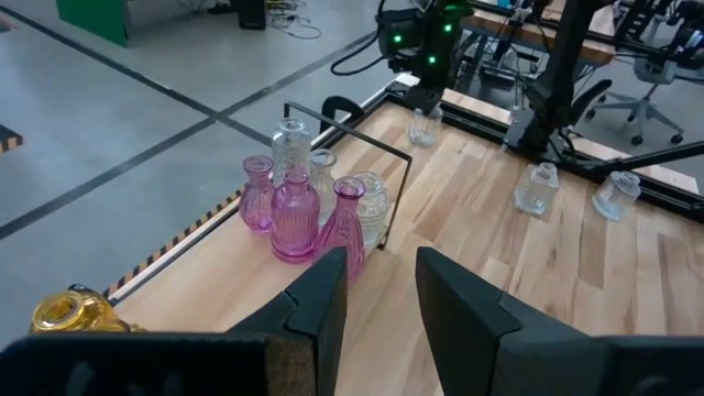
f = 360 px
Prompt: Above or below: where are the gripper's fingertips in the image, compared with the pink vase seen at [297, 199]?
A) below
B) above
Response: A) below

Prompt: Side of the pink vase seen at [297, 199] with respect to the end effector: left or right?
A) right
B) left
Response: B) left

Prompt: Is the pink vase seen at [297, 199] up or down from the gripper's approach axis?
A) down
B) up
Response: A) down

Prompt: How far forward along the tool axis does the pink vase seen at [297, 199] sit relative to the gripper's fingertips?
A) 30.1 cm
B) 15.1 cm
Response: A) 30.1 cm

